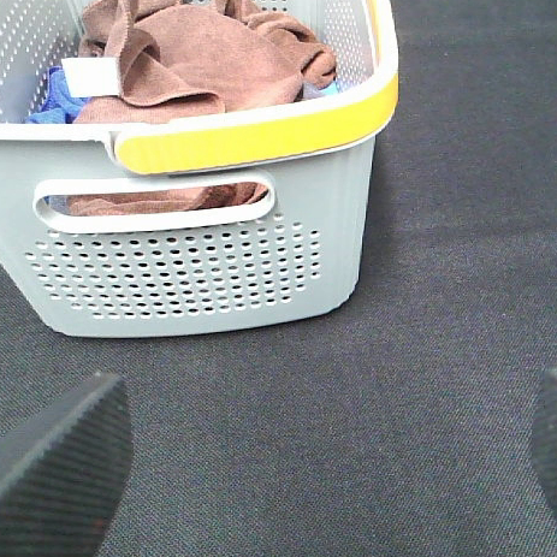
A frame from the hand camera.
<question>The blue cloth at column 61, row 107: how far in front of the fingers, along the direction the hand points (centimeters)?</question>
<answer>About 37.9 centimeters along the axis.</answer>
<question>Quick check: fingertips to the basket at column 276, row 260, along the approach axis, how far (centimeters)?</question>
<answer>23.5 centimeters ahead.</answer>
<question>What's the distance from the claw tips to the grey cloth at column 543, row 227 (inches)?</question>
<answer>16.1 inches away.</answer>
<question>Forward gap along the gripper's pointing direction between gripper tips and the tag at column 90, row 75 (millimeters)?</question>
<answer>Looks like 340 millimeters.</answer>
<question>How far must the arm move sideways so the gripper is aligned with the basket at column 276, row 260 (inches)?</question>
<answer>It's 1.2 inches to the left.</answer>
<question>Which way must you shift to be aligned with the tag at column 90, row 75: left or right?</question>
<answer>My answer: left.</answer>
